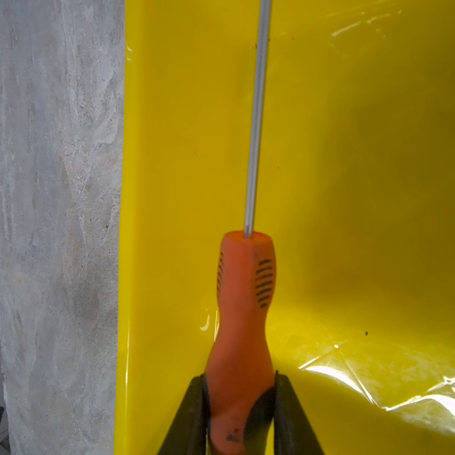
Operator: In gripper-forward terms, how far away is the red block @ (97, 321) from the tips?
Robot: No red block visible
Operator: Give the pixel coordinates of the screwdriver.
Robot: (242, 307)
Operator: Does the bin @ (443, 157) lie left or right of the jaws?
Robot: Right
